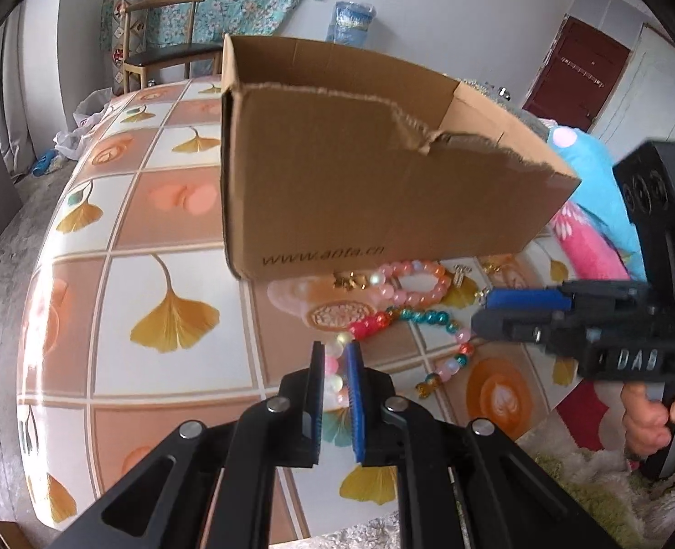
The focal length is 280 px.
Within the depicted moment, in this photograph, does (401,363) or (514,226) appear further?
(514,226)

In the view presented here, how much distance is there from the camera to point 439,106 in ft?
1.118

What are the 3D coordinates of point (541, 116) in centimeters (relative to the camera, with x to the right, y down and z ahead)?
(201.5, -157.4, 189.8)

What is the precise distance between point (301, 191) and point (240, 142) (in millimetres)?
36

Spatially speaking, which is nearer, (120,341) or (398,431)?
(398,431)

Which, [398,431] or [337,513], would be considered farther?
[337,513]

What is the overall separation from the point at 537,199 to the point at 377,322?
0.543 feet

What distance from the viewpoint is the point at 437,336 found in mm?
182

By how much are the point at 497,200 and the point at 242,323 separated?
184mm

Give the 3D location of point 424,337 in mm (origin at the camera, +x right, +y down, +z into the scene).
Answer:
(58, 42, 179)

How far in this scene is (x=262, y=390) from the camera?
0.437ft

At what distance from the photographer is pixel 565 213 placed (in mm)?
362

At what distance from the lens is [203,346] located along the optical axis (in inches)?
5.42

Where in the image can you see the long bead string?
(422, 317)

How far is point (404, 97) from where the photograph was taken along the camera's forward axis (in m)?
0.321

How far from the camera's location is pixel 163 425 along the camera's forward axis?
0.106 meters

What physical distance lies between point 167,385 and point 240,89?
0.139 meters

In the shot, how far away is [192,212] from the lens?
191 mm
